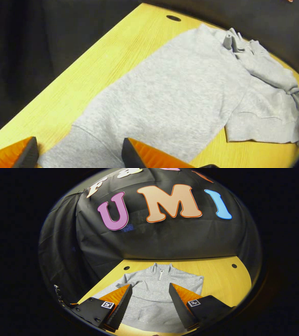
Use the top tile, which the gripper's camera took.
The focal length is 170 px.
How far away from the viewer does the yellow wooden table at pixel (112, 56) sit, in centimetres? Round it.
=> approximately 27 cm
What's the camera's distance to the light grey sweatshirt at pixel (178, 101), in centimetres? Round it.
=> approximately 22 cm
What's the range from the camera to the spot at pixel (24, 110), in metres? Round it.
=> approximately 0.14 m
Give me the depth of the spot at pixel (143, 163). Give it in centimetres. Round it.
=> approximately 11 cm
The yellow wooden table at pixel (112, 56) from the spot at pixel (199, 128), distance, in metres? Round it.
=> approximately 0.19 m
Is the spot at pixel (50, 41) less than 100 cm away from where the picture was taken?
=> yes
